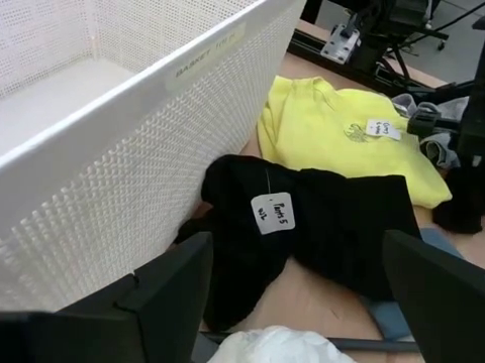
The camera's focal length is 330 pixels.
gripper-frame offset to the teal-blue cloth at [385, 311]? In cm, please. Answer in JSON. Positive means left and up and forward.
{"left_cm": -10.6, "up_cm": -16.9, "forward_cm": 16.0}
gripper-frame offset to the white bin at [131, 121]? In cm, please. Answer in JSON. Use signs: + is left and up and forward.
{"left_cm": 6.2, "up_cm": 3.5, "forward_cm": 3.1}
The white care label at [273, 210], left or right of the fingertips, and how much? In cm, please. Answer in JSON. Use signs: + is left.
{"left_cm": 0.4}
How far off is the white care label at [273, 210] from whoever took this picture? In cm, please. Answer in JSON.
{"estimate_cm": 30.6}
